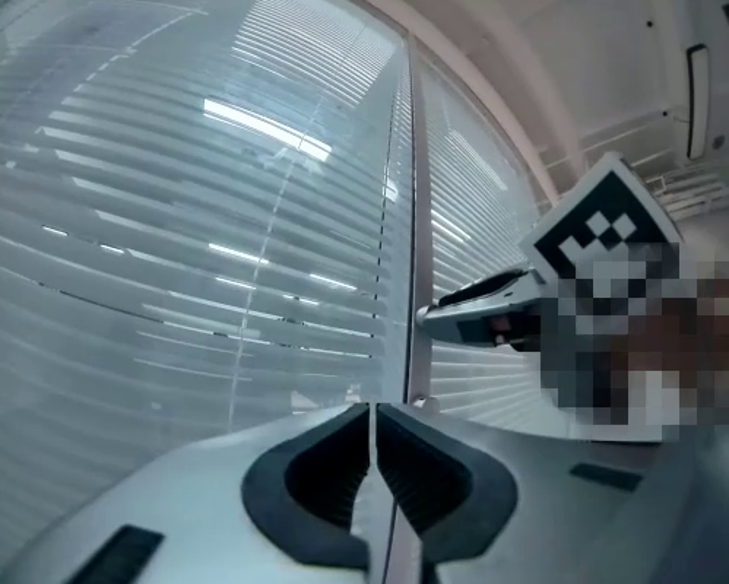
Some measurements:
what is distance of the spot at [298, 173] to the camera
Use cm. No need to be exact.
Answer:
22
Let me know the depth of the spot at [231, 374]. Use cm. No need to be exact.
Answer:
16
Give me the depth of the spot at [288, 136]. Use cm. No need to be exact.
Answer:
22
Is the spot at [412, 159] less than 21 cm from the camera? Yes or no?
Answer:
no
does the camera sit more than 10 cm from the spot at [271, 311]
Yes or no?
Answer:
yes
